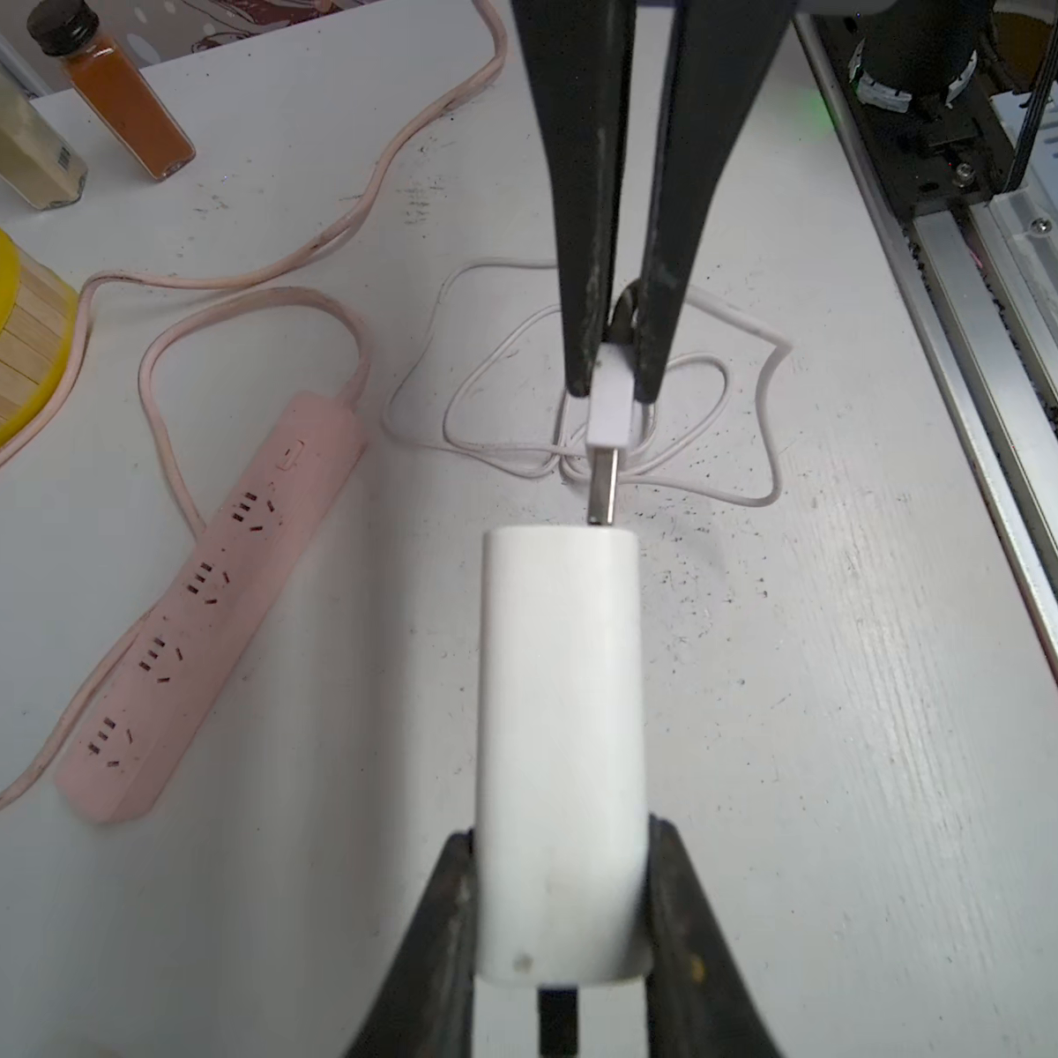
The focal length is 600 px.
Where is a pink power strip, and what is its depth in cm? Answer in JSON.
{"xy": [152, 707], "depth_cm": 30.2}
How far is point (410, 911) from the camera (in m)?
0.275
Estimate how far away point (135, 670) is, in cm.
31.1
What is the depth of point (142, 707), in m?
0.303
